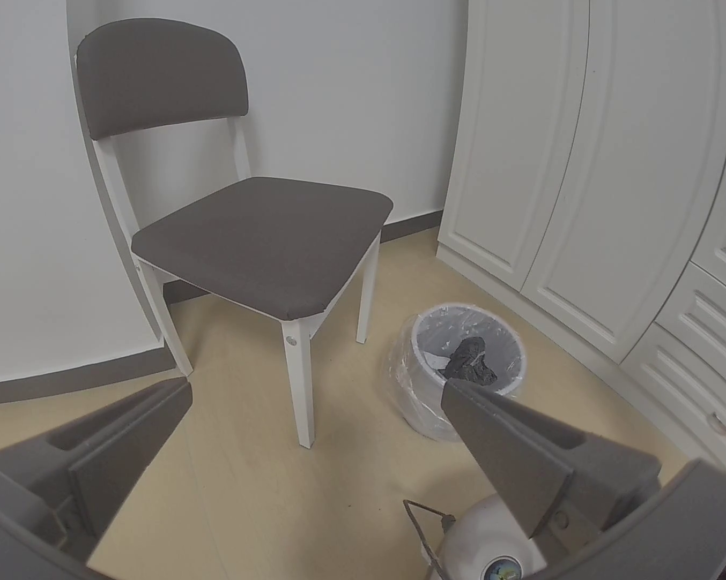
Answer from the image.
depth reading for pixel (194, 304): 84.4 cm
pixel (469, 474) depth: 55.0 cm
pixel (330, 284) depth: 31.9 cm
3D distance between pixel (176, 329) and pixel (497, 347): 88.3 cm
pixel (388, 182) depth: 109.1 cm
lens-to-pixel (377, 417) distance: 64.8 cm
